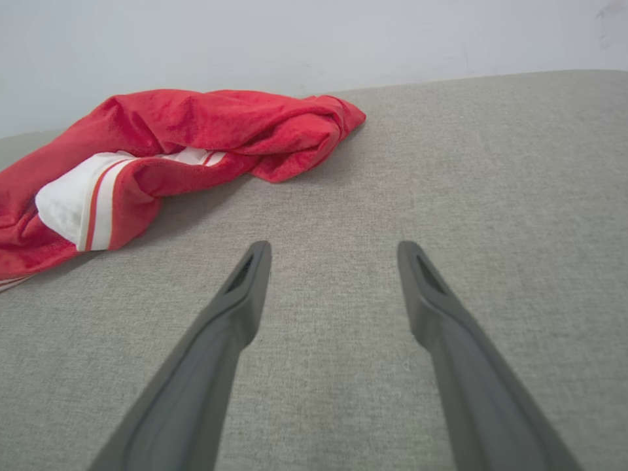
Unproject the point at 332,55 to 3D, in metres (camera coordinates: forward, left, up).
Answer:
(0.509, -0.030, 0.291)

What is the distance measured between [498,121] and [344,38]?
1.052 ft

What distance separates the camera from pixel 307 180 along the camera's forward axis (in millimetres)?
250

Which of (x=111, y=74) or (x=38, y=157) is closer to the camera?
(x=38, y=157)

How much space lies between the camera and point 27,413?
0.172m

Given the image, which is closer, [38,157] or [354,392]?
[354,392]

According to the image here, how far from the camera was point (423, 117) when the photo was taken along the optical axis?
0.971 ft

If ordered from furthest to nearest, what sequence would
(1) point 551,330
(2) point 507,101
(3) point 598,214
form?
1. (2) point 507,101
2. (3) point 598,214
3. (1) point 551,330

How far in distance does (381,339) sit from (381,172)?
13.2 cm

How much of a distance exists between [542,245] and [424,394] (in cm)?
11.3

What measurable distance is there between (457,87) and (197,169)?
294 mm

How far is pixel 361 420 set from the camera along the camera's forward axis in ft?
0.462

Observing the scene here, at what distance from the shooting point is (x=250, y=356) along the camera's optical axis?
0.548ft

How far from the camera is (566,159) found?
0.224 m

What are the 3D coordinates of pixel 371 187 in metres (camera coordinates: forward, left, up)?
(0.233, -0.042, 0.036)

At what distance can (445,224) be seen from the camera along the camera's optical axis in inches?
7.86

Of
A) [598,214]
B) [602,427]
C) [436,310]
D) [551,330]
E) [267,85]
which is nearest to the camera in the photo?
[436,310]

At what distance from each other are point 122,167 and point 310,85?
0.423 metres

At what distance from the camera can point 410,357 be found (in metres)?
0.153

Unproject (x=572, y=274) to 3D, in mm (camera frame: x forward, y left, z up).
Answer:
(164, -140, -21)

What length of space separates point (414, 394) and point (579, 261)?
121 millimetres

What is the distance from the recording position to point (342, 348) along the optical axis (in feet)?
0.530

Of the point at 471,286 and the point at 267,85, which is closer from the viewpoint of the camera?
the point at 471,286
